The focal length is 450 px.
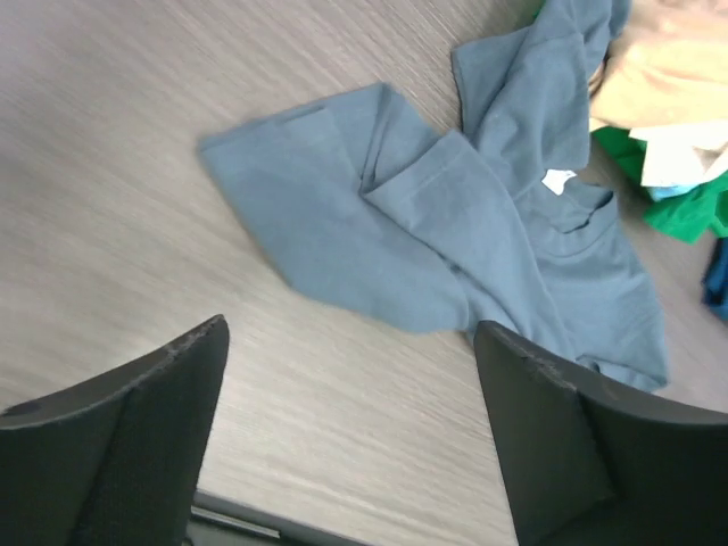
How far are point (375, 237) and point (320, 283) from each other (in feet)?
0.190

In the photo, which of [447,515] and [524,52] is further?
[447,515]

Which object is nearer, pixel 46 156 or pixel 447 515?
pixel 46 156

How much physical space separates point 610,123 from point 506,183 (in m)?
0.120

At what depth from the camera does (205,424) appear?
5.06 inches

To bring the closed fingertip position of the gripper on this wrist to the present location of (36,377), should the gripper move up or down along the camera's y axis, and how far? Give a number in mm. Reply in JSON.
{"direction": "down", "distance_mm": 41}

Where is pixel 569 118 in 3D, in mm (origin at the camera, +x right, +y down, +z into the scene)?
(171, -131, 371)

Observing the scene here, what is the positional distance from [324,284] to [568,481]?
0.268 meters

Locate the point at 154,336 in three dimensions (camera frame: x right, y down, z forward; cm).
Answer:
(-13.7, 3.9, 28.9)

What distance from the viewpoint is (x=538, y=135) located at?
0.369m

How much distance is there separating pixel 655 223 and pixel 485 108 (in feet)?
0.853

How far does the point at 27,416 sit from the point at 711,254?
804 mm

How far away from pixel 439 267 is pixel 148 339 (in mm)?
219

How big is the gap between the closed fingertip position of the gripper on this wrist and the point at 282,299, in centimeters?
19.0

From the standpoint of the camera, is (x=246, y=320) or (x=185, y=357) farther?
(x=246, y=320)

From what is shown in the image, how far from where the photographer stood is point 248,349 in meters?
0.320

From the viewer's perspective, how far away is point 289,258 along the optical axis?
1.081 ft

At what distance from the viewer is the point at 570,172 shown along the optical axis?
18.54 inches

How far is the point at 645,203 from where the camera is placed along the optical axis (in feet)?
1.814

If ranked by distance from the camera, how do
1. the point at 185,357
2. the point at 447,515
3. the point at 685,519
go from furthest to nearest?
the point at 447,515 > the point at 185,357 > the point at 685,519

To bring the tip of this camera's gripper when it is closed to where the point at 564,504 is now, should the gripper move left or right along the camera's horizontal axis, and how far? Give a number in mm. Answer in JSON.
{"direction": "right", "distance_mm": 43}

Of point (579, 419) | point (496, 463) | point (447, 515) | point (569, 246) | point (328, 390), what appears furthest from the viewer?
point (569, 246)

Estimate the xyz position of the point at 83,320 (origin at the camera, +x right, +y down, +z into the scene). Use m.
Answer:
(-0.171, 0.027, 0.269)

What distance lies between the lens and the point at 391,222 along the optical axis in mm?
359

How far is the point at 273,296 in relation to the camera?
12.85 inches

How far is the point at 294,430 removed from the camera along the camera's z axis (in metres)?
0.340

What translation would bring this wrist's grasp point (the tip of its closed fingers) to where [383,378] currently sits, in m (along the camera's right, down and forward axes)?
(0.019, 0.068, 0.228)
